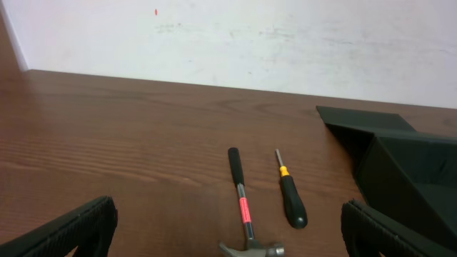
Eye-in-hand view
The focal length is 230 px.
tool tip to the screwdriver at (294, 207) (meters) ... 0.211
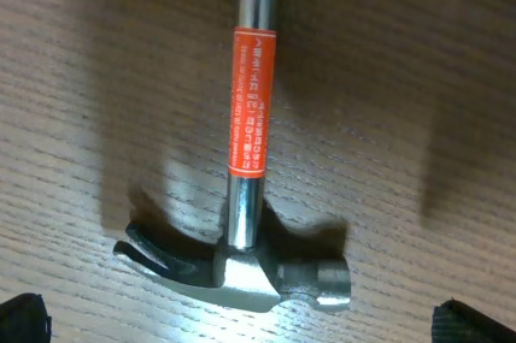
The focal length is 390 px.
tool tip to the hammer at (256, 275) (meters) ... 0.015
